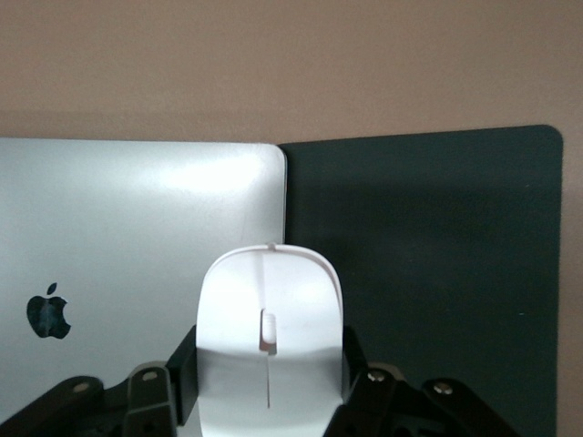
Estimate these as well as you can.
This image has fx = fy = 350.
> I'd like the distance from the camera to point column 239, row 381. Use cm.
Its depth is about 13.0 centimetres.
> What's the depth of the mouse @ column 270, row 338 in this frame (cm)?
Close to 12.6 centimetres.
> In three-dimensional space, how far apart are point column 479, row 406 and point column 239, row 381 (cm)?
They're about 7.9 centimetres apart.
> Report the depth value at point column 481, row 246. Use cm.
Maybe 20.1 centimetres.
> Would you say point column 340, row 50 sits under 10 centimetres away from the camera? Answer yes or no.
no
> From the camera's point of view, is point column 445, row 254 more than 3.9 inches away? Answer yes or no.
yes
